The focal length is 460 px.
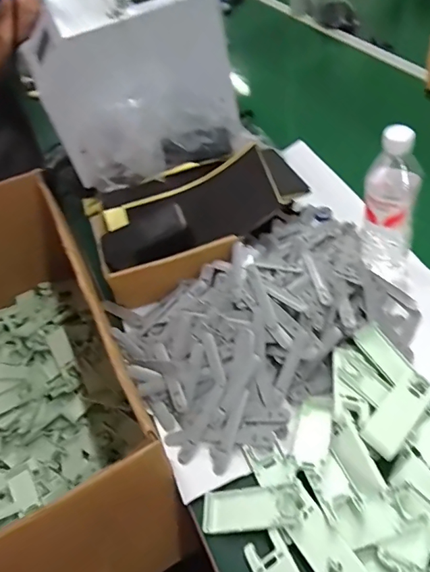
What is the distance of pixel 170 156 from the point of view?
79.4cm

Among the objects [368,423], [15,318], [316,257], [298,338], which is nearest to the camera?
[368,423]

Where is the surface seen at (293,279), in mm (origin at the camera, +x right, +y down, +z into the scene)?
(104, -9, 601)

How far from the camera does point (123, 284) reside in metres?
0.676

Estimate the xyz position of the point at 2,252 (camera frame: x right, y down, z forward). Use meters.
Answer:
(-0.452, -0.072, 1.015)

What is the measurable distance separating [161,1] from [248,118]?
0.256 metres

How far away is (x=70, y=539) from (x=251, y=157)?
0.585 meters

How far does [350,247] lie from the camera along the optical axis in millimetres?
636

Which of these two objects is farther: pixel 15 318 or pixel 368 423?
pixel 15 318

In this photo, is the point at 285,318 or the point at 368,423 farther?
the point at 285,318

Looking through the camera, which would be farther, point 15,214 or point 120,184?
point 15,214

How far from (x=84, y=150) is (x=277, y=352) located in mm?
521

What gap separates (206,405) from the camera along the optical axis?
21.84 inches

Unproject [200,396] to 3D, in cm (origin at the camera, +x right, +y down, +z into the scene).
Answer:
(-1.7, 13.4, 56.5)

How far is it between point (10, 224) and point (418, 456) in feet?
2.825

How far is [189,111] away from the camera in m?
0.805

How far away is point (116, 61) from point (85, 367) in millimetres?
586

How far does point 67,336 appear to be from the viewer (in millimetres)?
981

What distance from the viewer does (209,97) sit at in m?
0.826

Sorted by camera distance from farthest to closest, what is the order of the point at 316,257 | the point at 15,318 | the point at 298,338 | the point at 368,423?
the point at 15,318 → the point at 316,257 → the point at 298,338 → the point at 368,423

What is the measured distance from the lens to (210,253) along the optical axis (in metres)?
0.662

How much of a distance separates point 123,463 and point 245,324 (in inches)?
8.18

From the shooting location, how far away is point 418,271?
2.220ft
